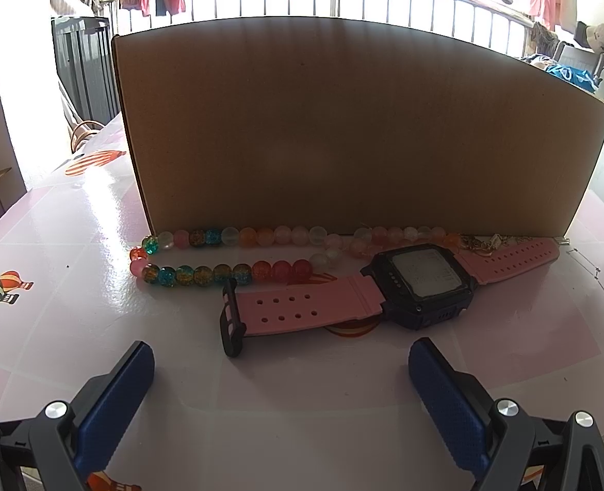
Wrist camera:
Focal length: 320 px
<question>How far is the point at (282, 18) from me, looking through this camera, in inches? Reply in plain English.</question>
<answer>The point at (282, 18) sits about 4.2 inches away.</answer>
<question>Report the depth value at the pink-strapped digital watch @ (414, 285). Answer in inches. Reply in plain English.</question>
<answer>Close to 5.0 inches.</answer>
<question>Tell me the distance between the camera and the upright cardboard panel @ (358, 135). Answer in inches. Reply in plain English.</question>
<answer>Somewhere near 5.5 inches.</answer>
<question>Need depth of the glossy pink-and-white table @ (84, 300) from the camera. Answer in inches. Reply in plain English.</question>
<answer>5.0 inches from the camera.</answer>
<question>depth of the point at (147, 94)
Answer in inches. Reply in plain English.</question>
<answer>Roughly 4.7 inches.</answer>
